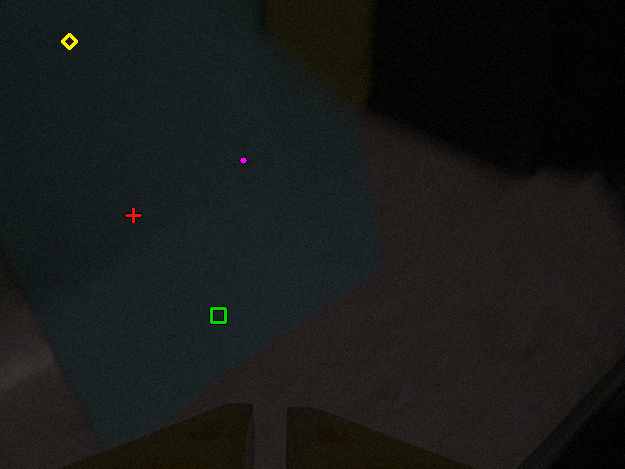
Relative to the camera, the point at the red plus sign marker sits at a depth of 4.9 inches.
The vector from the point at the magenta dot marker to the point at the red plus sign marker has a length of 1.3 inches.
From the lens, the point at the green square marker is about 5.8 inches away.
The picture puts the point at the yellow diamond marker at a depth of 4.2 inches.
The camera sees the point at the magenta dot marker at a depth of 5.6 inches.
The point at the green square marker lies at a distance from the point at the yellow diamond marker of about 3.0 inches.
